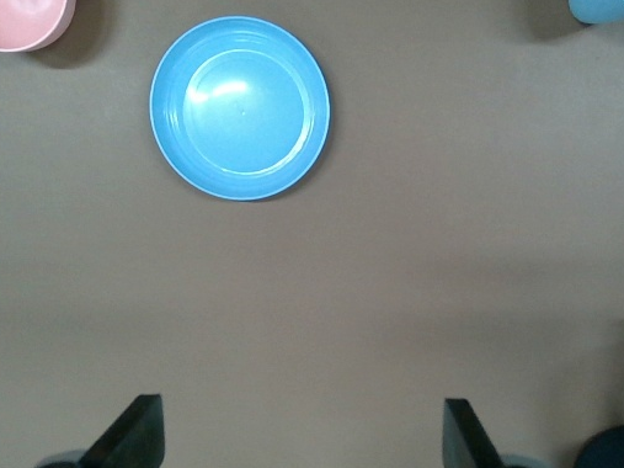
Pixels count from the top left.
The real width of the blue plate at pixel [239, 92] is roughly 199 millimetres.
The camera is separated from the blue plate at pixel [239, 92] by 539 millimetres.
